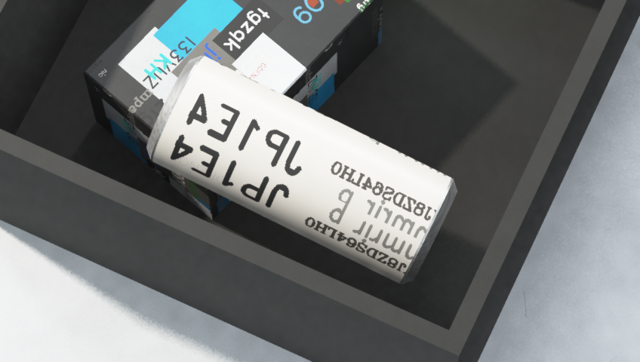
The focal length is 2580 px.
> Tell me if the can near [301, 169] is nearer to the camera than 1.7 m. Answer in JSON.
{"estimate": true}
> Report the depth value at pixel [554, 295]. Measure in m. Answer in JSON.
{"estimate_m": 1.23}
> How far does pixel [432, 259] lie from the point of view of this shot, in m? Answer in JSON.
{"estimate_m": 1.24}
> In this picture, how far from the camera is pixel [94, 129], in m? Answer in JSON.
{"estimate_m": 1.26}
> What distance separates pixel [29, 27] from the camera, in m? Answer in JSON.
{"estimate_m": 1.21}
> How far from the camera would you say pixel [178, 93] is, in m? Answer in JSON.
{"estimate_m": 1.14}
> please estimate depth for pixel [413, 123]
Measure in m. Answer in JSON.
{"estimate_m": 1.26}
